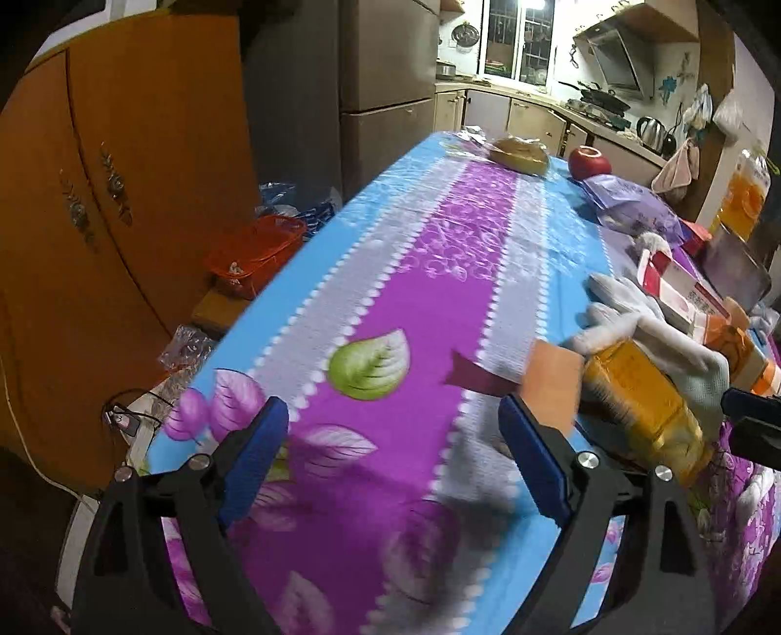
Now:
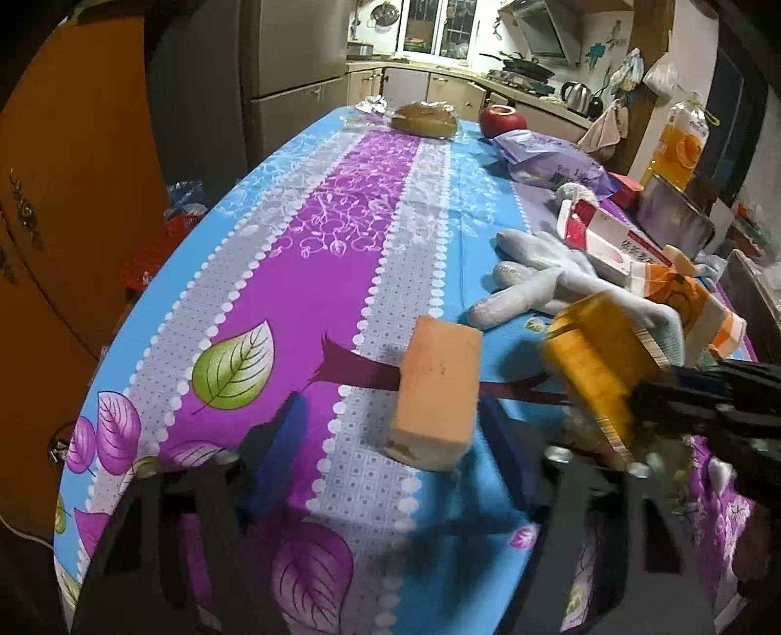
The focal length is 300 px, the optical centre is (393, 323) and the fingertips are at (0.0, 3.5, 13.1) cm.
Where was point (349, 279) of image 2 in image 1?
[470, 302]
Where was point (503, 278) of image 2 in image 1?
[595, 317]
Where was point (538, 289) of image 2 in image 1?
[622, 329]
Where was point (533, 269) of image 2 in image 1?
[617, 311]
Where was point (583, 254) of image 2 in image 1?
[656, 301]
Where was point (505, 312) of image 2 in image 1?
[597, 345]
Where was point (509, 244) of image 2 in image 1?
[599, 287]
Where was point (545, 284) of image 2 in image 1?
[628, 325]
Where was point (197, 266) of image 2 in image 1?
[326, 269]
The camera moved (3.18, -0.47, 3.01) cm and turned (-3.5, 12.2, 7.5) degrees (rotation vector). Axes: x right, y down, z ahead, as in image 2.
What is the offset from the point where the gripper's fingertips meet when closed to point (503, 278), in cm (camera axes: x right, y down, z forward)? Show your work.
Same point in image 1: (595, 317)
Lens distortion: too large to triangulate
Depth by eye ≈ 16.5 cm
Right of the camera ≈ 6.4 cm
Down from the camera ≈ -2.6 cm
Offset = (right, down, depth) − fingertips = (6.4, -2.6, 16.5) − (0.0, 3.5, 13.1) = (6.4, -6.1, 3.4) cm
Would closing now pinch that exact spot? no
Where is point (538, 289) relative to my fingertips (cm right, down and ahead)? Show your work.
Same point in image 1: (622, 329)
Lens distortion: too large to triangulate
Depth by eye ≈ 14.5 cm
Right of the camera ≈ 7.7 cm
Down from the camera ≈ -1.8 cm
Offset = (right, down, depth) − fingertips = (7.7, -1.8, 14.5) − (0.0, 3.5, 13.1) = (7.7, -5.3, 1.4) cm
Would closing now pinch that exact spot? no
